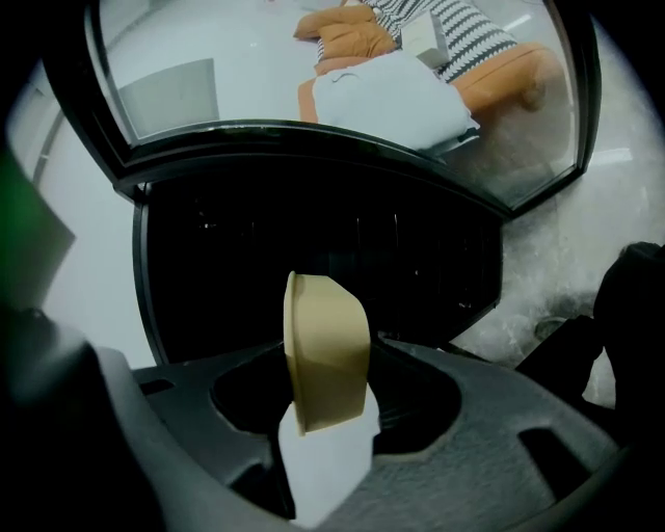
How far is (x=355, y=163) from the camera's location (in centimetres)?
16.8

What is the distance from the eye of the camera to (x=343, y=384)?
0.078m

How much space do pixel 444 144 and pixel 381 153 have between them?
0.529 ft

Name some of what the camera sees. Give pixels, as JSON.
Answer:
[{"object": "mini fridge", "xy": [311, 228]}]

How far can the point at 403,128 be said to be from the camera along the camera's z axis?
20.3 centimetres

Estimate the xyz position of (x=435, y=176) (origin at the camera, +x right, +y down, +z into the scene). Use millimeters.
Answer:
(166, -143, 209)

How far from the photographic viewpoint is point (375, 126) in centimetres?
22.1

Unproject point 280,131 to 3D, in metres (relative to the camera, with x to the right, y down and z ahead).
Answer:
(-0.055, -0.135, 0.127)

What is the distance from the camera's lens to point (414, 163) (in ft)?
0.618

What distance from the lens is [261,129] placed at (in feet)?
0.393

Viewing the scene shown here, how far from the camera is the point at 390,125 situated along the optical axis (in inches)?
8.24

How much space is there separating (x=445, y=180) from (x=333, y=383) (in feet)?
1.054

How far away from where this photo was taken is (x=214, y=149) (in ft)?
0.366

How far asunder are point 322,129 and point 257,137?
0.072m
